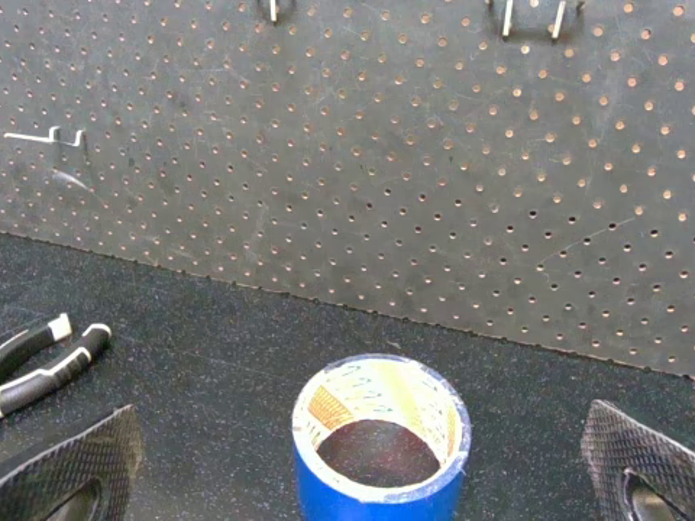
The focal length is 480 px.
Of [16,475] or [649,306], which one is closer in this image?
[16,475]

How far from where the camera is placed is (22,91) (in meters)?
0.42

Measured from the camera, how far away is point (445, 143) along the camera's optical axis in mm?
321

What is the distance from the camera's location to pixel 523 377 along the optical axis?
13.00 inches

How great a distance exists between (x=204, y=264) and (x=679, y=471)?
0.40m

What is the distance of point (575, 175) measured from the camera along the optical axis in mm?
302

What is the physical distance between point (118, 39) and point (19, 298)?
0.22m

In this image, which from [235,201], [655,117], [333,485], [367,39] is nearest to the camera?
[333,485]

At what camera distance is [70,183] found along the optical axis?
441 mm

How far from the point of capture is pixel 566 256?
1.062ft

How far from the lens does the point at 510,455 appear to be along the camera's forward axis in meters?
0.27

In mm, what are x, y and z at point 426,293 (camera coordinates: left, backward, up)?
(-62, -369, -25)

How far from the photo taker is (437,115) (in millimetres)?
315

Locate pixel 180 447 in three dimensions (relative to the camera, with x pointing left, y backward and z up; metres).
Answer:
(0.096, -0.276, -0.109)

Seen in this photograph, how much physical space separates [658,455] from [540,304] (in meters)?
0.28

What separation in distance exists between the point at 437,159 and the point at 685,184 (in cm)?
15.3

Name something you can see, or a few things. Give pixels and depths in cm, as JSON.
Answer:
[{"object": "tape roll", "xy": [378, 443], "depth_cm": 28.1}, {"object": "pliers", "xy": [19, 392], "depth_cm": 29.3}]

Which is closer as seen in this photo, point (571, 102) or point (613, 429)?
point (613, 429)
